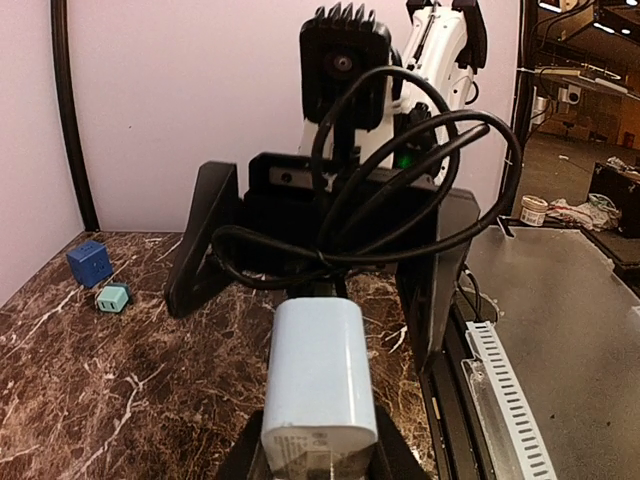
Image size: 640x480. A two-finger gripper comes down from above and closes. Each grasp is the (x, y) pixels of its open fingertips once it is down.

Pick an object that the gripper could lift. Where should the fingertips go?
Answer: [[94, 309], [137, 292]]

